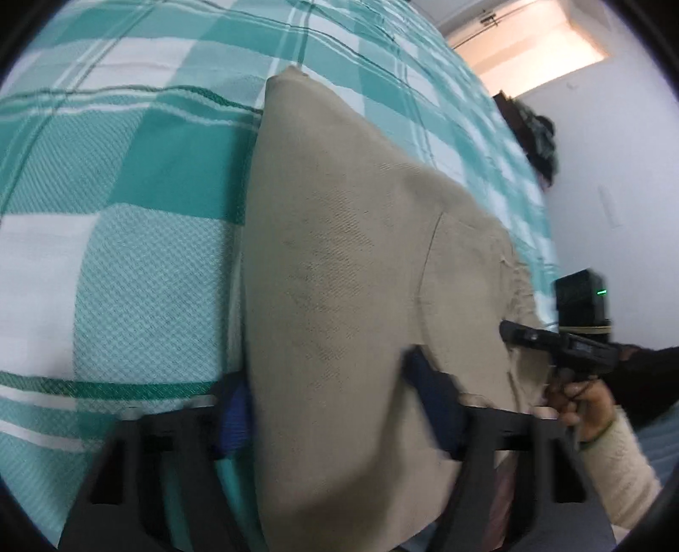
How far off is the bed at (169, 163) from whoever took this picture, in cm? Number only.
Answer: 10.1
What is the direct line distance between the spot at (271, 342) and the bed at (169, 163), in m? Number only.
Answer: 0.100
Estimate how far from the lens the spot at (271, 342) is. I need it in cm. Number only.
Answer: 9.5
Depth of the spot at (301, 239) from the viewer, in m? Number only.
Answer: 0.104
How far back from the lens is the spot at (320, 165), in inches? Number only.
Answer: 4.4
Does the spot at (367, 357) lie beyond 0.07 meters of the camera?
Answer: yes
